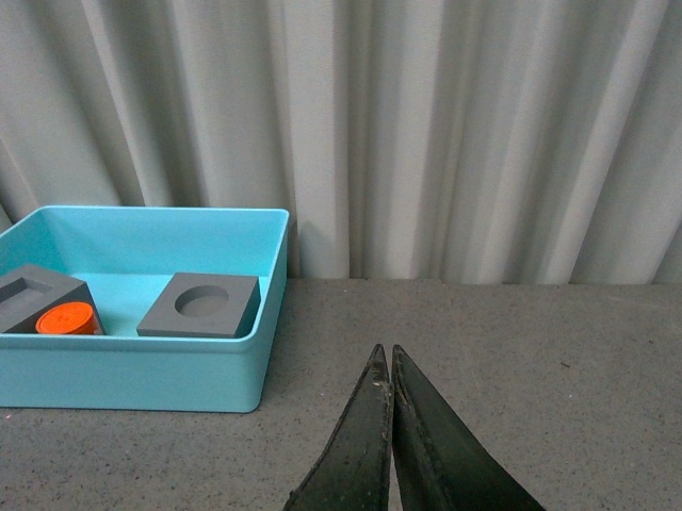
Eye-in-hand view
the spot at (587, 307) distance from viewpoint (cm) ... 54
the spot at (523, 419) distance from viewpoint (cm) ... 39
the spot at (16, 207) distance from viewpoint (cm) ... 56
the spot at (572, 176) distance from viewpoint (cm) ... 53
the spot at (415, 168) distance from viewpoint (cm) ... 51
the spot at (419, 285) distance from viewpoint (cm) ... 58
